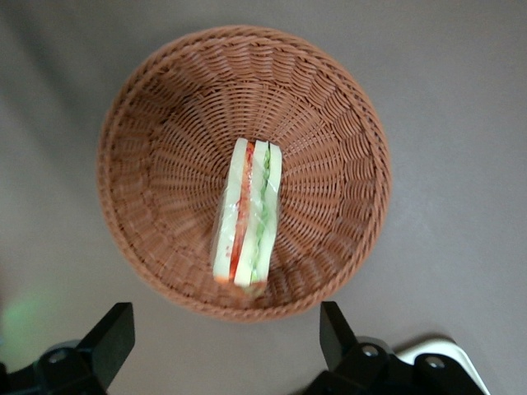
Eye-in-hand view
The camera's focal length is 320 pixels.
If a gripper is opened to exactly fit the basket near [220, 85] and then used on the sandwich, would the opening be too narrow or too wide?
too wide
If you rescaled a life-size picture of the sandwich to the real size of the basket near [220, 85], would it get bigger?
yes
